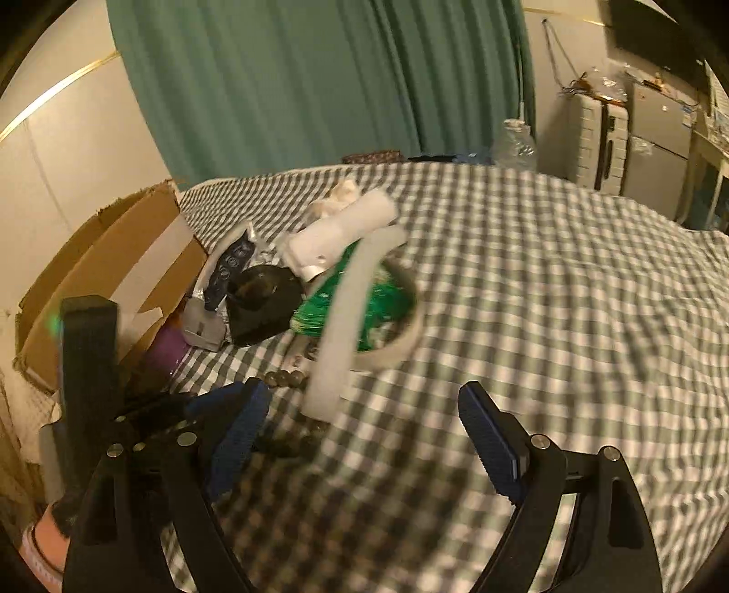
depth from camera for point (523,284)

0.189 m

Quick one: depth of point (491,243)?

0.224 m

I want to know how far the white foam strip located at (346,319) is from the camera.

0.161 m

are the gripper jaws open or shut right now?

The jaws are open, held well apart.

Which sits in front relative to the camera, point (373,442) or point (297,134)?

Point (373,442)

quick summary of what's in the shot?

A gripper reaches over a checked cloth with a pile of odds and ends next to a cardboard box, with a green curtain behind.

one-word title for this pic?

Clutter

